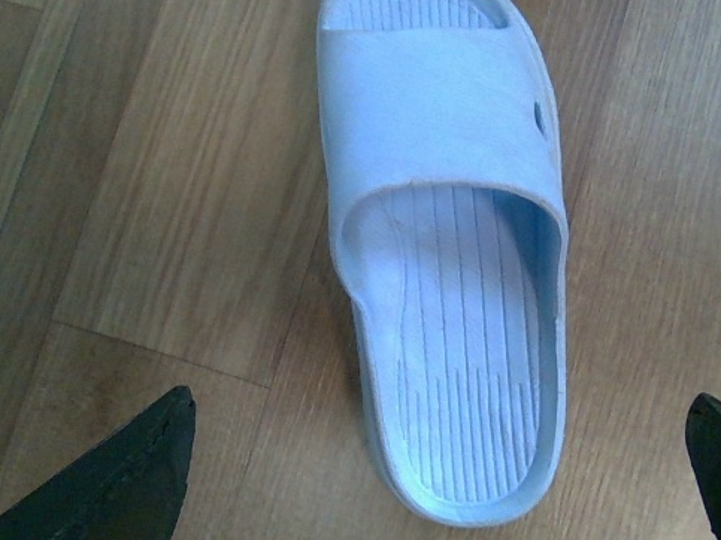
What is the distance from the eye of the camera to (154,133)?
0.887ft

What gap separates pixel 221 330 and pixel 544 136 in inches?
6.10

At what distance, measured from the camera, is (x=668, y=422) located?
0.794 ft

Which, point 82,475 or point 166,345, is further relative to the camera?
point 166,345

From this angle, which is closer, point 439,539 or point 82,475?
point 82,475

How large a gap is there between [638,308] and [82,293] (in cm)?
23.9

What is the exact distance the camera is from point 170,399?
0.094 meters

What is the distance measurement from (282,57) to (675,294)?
0.203 metres

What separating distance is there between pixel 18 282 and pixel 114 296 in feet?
0.139

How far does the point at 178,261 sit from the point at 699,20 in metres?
0.258

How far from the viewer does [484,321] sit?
239 mm

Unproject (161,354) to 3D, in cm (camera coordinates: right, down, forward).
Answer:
(-8.5, 3.6, 25.8)

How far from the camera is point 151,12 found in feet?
0.911

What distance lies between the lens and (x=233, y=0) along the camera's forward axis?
0.908 feet

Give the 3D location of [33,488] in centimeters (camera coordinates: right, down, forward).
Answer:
(-13.7, 9.2, 25.4)

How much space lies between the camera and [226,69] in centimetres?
27.3

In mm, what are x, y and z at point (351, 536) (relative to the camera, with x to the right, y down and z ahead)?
(-4, 110, 245)

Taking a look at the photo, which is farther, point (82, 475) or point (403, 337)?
point (403, 337)

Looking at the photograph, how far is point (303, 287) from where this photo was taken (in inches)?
10.19

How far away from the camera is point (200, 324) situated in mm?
259

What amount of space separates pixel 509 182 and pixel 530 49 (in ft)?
0.262
